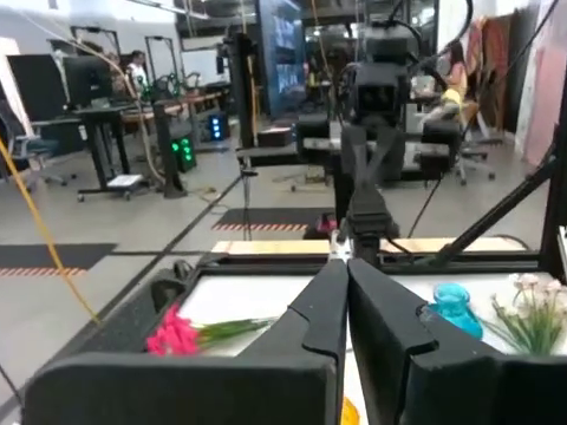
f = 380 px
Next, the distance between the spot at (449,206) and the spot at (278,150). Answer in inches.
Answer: Approximately 95.4 in.
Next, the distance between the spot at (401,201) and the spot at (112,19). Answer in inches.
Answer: Approximately 178.6 in.
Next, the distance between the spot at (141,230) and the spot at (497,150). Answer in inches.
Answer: Approximately 175.1 in.
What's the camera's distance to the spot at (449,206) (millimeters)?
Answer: Approximately 3287 mm.
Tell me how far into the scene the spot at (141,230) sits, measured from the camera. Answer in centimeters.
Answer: Approximately 350.0 cm.
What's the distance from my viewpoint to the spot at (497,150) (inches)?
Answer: Approximately 192.1 in.
